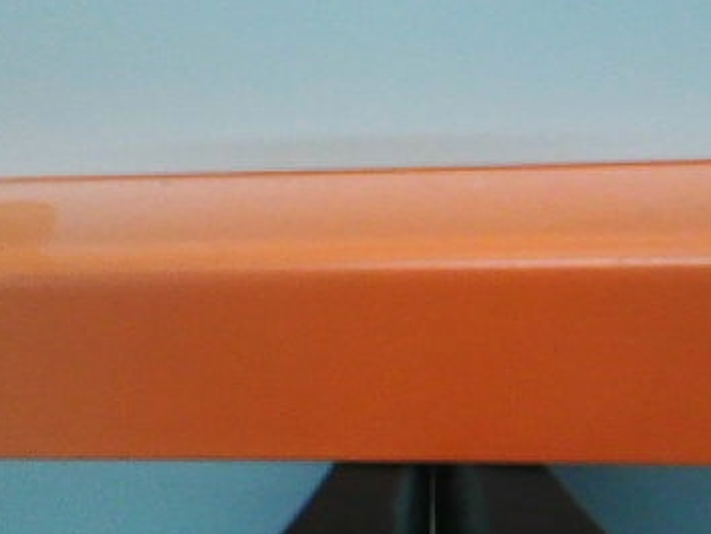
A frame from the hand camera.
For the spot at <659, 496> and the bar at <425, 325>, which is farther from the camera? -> spot at <659, 496>
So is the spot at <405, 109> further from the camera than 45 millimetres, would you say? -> Yes
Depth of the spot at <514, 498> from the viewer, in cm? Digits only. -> 8.8
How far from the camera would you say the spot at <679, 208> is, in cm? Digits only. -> 9.2
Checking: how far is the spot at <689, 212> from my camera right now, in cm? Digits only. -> 9.0
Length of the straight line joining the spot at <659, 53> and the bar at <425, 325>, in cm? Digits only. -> 3.7
